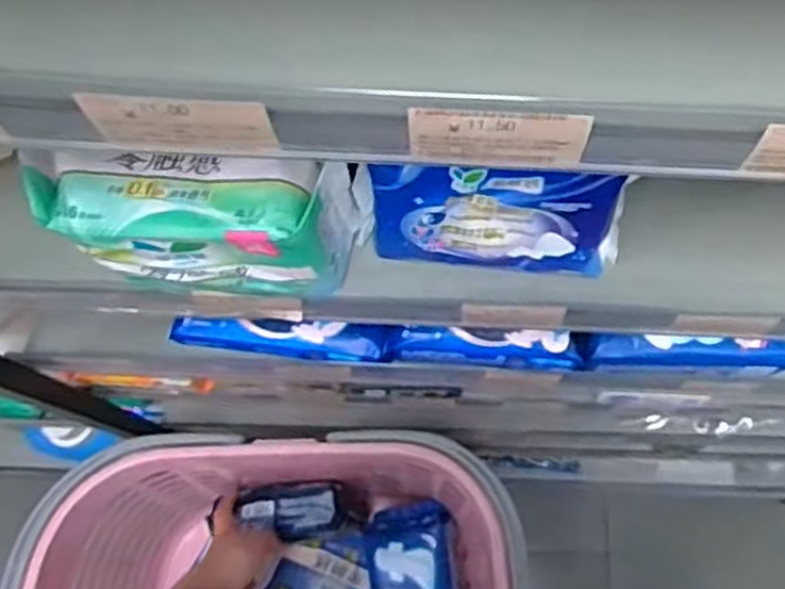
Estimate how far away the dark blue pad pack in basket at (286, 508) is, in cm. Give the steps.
Endpoints: (235, 516), (350, 506)
Physical span ~ 11.0 cm
Span in pixels = sqrt((350 - 235)**2 + (516 - 506)**2) = 115 px
Focal length ~ 780 px
Distance = focal length * physical span / span in pixels = 780 * 11.0 / 115 = 74.6 cm
